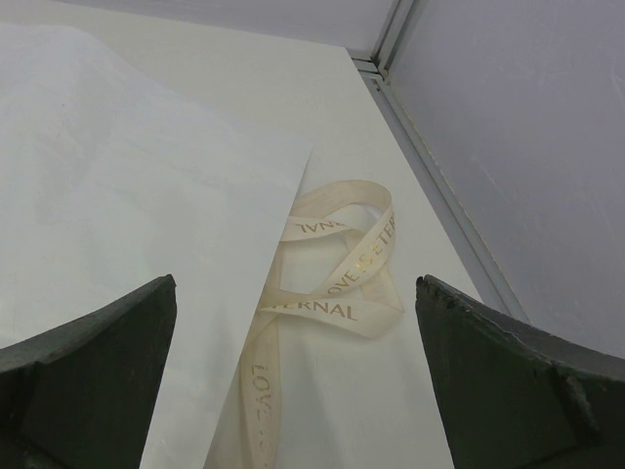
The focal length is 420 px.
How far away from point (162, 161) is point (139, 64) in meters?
0.141

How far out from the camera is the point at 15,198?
0.247 metres

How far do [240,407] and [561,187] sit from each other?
0.304 m

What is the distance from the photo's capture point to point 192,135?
0.337 metres

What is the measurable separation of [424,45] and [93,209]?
1.399 feet

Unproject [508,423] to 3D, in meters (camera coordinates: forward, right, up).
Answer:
(0.085, 0.039, -0.038)

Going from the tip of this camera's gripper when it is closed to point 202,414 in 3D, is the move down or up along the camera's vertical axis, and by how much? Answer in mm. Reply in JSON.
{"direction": "down", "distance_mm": 69}

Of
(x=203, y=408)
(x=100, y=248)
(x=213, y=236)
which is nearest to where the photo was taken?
(x=203, y=408)

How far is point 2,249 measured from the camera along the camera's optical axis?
0.225 m

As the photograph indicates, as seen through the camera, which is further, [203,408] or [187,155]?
[187,155]

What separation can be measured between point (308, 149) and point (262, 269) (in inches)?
5.72

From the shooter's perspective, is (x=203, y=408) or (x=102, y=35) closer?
(x=203, y=408)

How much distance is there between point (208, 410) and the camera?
20.2 cm

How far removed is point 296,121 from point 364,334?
221 millimetres

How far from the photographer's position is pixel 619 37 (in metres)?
0.306

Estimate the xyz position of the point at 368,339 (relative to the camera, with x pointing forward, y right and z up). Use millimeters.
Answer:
(263, 35, -65)

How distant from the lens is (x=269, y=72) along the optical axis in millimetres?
443

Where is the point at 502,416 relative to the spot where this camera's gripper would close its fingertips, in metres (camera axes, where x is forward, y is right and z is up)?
(-0.062, 0.045, -0.020)

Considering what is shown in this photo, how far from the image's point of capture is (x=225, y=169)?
0.320 meters

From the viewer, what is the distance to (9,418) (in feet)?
0.204

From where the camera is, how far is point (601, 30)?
318 millimetres

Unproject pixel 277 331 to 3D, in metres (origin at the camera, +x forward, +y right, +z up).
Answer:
(0.249, -0.021, -0.057)

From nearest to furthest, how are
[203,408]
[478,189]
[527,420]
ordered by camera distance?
1. [527,420]
2. [203,408]
3. [478,189]

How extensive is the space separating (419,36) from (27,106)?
43.0 cm

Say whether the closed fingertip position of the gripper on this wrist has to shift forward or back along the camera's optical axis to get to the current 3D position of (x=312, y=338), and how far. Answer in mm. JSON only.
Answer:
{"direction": "forward", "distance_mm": 103}

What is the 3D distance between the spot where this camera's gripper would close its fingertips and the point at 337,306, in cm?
12.0
